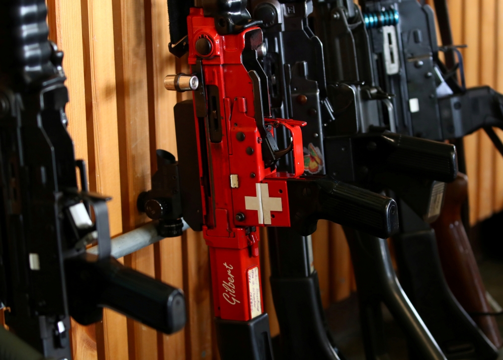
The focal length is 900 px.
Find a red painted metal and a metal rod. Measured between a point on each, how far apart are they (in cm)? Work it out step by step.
Red painted metal: pixel (248, 171), depth ~ 101.7 cm
Metal rod: pixel (134, 240), depth ~ 107.3 cm
Offset across the image ~ 15.8 cm
Depth offset = 107.3 - 101.7 = 5.6 cm
Straight-line distance = sqrt(offset across the image**2 + depth offset**2) = sqrt(15.8**2 + 5.6**2) = 16.8 cm
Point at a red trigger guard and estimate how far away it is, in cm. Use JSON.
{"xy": [295, 141], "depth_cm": 101.4}
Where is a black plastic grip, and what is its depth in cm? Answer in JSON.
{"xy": [122, 294], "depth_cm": 80.6}
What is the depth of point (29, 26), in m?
0.80
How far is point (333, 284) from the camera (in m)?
1.58
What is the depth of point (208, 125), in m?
1.02
